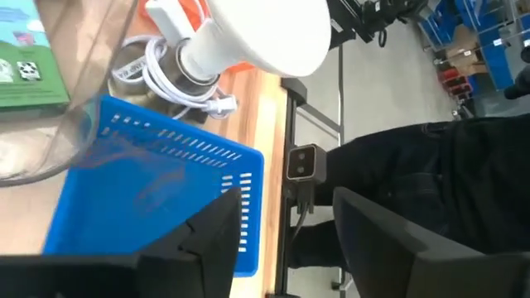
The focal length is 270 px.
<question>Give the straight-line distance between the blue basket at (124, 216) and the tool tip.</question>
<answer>Right now, the blue basket at (124, 216) is 0.172 meters from the gripper tips.</answer>
